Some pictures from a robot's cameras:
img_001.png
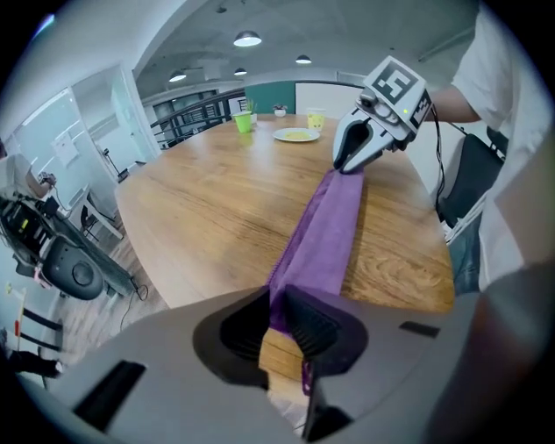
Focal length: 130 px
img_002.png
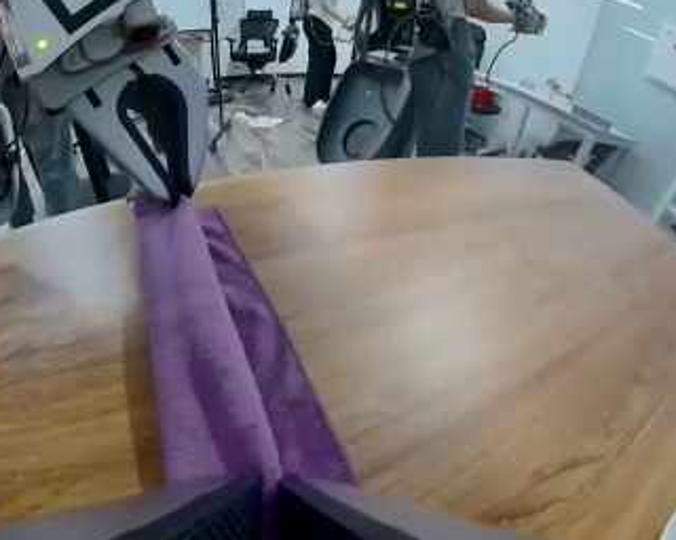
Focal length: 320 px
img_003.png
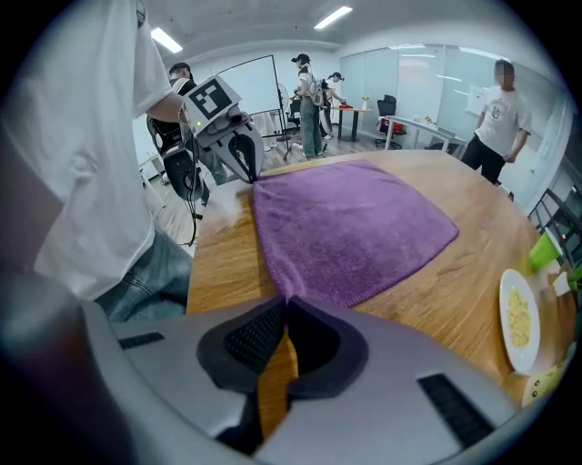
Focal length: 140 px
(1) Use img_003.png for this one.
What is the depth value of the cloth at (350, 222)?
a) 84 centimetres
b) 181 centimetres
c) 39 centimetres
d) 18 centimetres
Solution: d
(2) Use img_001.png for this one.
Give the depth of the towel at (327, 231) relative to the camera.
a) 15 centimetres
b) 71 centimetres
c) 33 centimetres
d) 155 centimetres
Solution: a
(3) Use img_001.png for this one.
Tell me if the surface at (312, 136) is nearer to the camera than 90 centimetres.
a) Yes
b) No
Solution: a
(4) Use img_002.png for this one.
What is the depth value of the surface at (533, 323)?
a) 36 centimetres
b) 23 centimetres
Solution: b
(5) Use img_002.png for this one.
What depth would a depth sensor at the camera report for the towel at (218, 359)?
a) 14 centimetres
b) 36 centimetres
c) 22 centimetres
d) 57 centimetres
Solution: a
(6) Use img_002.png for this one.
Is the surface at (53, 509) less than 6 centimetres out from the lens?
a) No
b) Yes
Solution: a
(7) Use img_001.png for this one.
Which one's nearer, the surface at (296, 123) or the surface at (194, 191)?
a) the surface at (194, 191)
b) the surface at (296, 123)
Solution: a
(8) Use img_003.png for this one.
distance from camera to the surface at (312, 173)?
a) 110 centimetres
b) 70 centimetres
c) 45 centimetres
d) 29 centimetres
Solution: d
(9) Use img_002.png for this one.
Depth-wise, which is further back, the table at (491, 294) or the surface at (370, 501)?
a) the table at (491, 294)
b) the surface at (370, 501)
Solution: a
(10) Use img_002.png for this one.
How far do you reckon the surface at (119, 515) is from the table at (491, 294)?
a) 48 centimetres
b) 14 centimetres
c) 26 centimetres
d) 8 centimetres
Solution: c
